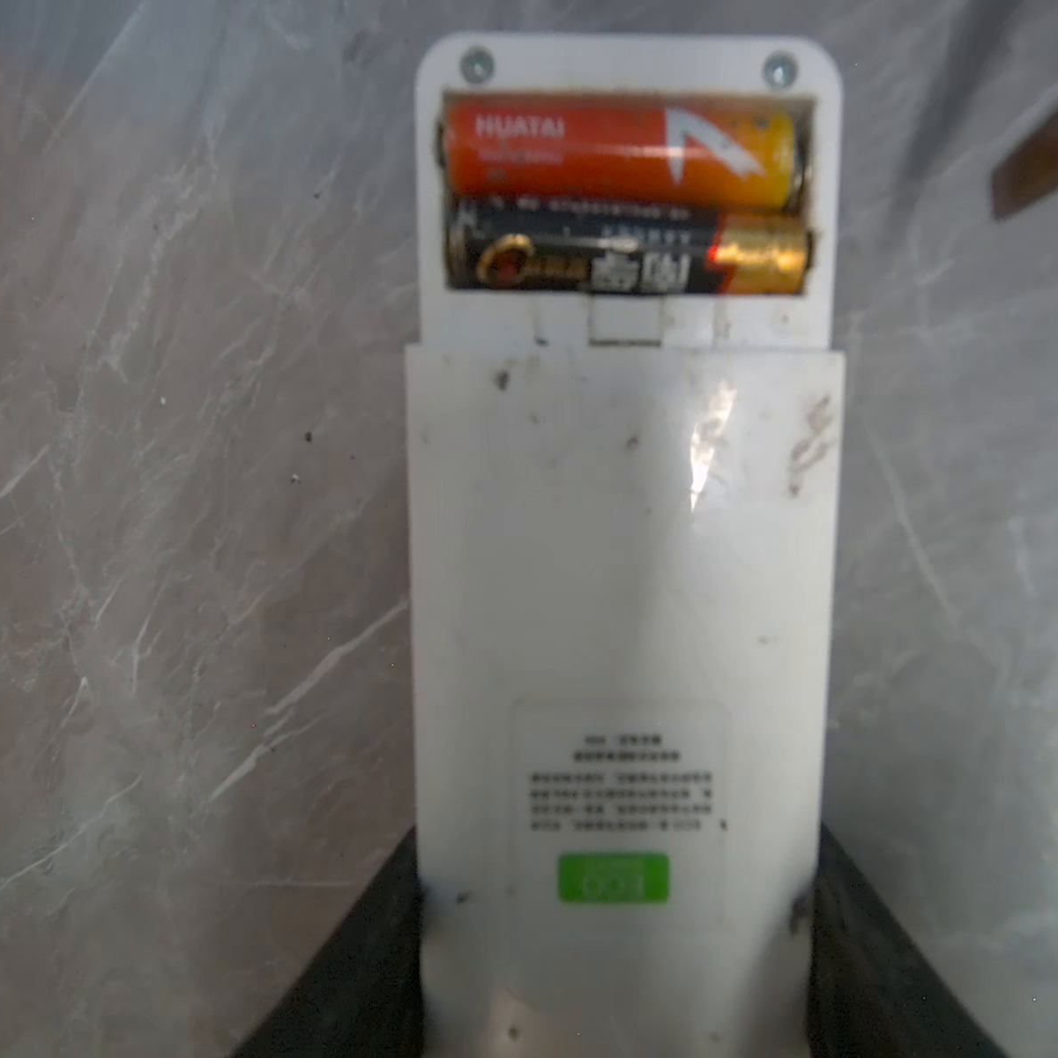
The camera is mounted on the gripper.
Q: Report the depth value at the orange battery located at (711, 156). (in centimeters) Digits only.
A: 7.1
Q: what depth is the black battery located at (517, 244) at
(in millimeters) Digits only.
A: 71
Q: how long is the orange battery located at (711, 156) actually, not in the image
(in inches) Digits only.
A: 1.7
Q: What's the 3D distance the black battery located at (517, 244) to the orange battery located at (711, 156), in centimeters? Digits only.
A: 2.5
